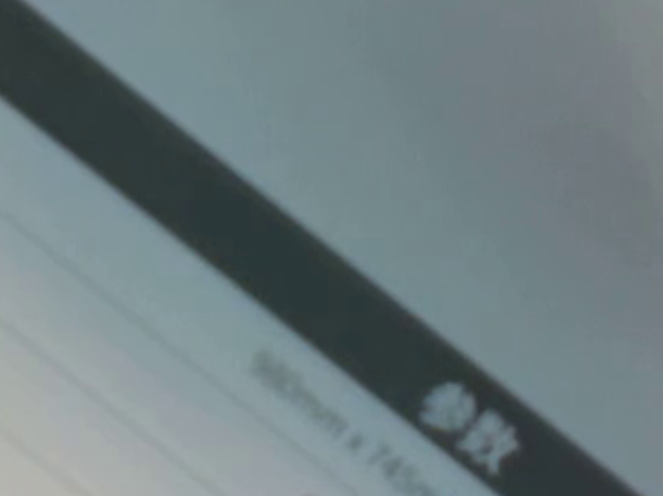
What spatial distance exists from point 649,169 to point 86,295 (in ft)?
0.165

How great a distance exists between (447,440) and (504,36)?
0.036 m

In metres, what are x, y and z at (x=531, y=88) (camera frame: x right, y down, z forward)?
(0.017, -0.014, 0.128)

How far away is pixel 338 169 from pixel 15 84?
29mm

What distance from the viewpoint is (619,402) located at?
129 millimetres

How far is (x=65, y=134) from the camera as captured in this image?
12.5cm

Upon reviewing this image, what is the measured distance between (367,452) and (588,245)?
1.04 inches

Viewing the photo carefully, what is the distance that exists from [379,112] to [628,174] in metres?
0.022

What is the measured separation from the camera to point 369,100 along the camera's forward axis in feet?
0.416

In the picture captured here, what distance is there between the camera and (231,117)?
0.126 m

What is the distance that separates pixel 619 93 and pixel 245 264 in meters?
0.035

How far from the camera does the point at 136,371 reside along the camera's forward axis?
127 millimetres

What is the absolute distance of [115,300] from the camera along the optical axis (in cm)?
12.6

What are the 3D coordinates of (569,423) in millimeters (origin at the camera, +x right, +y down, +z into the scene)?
(21, 15, 128)

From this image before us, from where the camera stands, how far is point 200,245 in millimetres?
126

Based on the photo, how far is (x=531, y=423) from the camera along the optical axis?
12.8 cm

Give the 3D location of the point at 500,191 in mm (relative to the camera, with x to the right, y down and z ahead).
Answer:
(15, -5, 128)

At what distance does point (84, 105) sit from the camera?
12.5 centimetres
